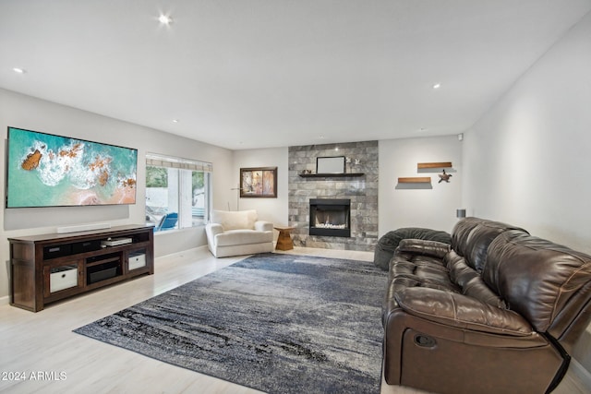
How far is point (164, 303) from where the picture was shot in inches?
117

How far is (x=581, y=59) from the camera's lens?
1777mm

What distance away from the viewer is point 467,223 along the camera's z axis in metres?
2.92

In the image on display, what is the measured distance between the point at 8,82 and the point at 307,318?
3927 mm

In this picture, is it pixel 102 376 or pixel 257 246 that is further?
pixel 257 246

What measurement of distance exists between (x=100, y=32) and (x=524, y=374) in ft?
11.0

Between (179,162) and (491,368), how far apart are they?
17.9ft

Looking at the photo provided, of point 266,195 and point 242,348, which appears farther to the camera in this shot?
point 266,195

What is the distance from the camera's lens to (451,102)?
3373mm

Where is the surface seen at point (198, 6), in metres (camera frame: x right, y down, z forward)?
(-0.61, -1.18, 1.65)

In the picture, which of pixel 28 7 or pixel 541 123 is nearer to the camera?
pixel 28 7

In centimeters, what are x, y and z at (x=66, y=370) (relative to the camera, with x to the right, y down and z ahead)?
(-159, 121, 184)

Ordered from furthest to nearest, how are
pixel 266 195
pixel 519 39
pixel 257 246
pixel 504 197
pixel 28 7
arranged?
pixel 266 195 → pixel 257 246 → pixel 504 197 → pixel 519 39 → pixel 28 7

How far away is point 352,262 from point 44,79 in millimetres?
4824

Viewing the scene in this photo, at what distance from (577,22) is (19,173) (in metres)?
5.24

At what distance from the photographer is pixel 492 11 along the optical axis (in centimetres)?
168

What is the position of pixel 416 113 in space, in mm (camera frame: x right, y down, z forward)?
(1721, -1200, 3785)

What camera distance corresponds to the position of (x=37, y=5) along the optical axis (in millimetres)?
1628

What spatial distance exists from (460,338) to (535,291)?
435 mm

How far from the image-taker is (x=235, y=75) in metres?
2.61

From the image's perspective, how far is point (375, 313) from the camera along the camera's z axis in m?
2.75

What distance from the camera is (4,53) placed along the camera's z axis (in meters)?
2.18

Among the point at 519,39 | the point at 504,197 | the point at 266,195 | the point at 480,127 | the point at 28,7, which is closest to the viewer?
the point at 28,7
